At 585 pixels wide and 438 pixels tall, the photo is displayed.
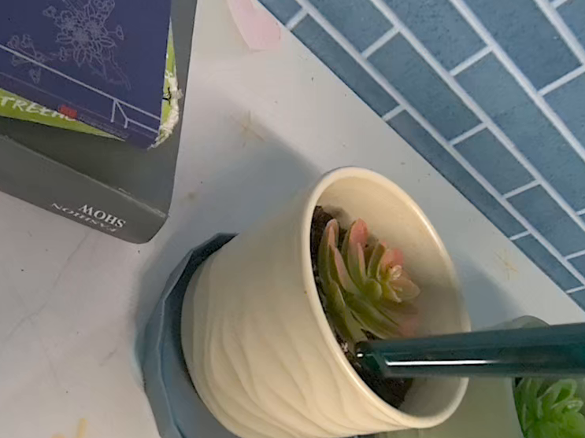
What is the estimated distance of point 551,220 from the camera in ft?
1.90

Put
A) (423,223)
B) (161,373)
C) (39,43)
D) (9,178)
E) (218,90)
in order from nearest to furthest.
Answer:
(39,43)
(9,178)
(161,373)
(423,223)
(218,90)

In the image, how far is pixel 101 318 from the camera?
0.23m

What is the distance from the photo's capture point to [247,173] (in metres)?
0.34

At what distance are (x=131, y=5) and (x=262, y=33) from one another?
203 millimetres

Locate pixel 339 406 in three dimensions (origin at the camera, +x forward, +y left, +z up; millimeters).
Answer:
(196, -16, -66)

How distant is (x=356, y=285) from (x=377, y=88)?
302 mm

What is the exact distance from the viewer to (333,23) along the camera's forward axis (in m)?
0.45

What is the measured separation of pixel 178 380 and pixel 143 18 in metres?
0.15

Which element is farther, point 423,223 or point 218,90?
point 218,90

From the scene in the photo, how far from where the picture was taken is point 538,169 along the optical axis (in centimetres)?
53.3

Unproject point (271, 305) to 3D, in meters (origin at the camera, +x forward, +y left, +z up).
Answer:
(0.199, 0.009, -0.032)

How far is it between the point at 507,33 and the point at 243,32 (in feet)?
0.68

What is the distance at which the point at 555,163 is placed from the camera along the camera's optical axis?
527 mm

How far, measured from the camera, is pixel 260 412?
0.723 feet

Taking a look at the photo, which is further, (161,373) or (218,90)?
(218,90)

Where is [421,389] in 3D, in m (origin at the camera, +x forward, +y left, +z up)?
(0.236, -0.055, -0.071)

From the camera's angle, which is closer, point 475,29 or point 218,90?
point 218,90

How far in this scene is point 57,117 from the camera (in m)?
0.19

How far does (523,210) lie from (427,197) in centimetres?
14.5

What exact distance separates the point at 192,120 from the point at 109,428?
6.85 inches

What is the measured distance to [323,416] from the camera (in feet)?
0.67

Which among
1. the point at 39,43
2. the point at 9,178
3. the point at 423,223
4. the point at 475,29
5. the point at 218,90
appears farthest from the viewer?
the point at 475,29
